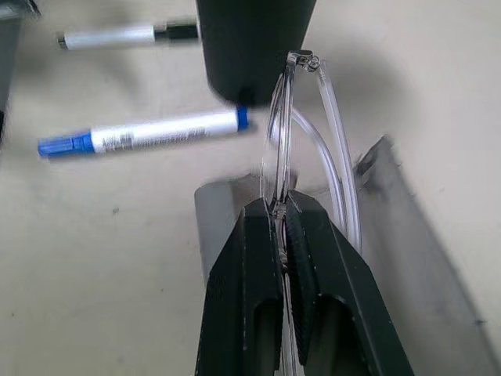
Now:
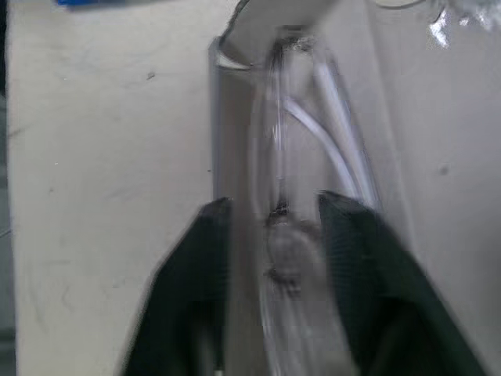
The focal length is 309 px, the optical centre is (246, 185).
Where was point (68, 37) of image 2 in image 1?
[46, 180]
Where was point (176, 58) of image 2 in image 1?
[136, 197]
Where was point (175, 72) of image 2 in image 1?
[135, 208]
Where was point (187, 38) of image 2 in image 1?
[145, 182]
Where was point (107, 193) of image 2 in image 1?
[68, 314]
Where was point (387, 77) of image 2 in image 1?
hidden
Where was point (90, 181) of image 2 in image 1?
[53, 304]
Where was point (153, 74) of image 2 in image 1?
[118, 209]
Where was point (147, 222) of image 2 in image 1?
[104, 339]
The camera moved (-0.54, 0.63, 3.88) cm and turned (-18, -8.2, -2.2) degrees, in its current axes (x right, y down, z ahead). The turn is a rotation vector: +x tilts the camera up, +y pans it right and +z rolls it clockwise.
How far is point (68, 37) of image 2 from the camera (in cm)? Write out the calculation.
In image 1: (46, 180)
Lens distortion: small
Without the rotation = (46, 180) rotated by (18, 8.2, 2.2) degrees = (97, 76)
Disparity in y = 76 - 37 = 39 px
Pixels from centre = 76 - 185 = -109 px
Depth = (focal length * move down - pixels from centre * move ahead) / disparity = (309 * 0.63 - (-109) * 3.88) / 39 = (194.67 - (-422.92)) / 39 = 617.59 / 39 = 15.8 cm
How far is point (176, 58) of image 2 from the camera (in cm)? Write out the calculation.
In image 1: (136, 197)
Lens distortion: small
Without the rotation = (136, 197) rotated by (18, 8.2, 2.2) degrees = (182, 96)
Disparity in y = 96 - 58 = 38 px
Pixels from centre = 96 - 185 = -89 px
Depth = (focal length * move down - pixels from centre * move ahead) / disparity = (309 * 0.63 - (-89) * 3.88) / 38 = (194.67 - (-345.32)) / 38 = 539.99 / 38 = 14.2 cm
